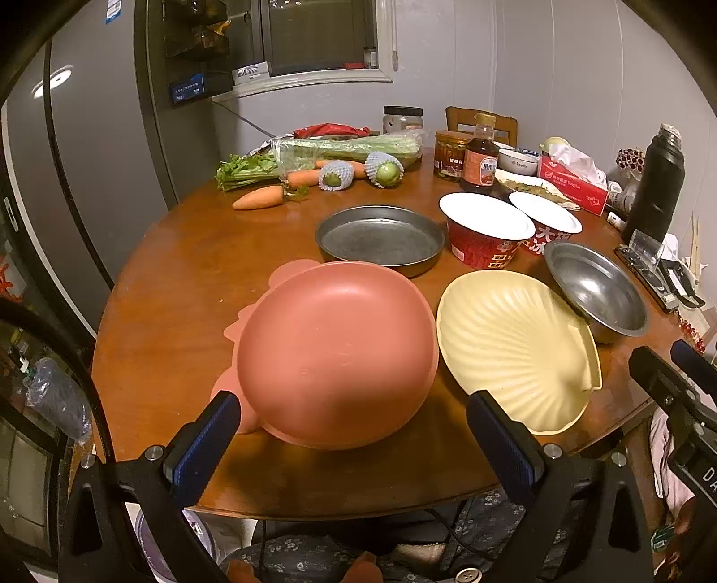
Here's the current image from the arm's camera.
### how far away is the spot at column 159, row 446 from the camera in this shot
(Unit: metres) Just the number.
0.06

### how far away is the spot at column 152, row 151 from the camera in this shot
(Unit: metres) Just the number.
0.57

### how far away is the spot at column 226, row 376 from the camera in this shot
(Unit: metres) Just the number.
0.16

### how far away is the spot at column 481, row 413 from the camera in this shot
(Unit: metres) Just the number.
0.09

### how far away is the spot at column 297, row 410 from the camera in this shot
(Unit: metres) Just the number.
0.16

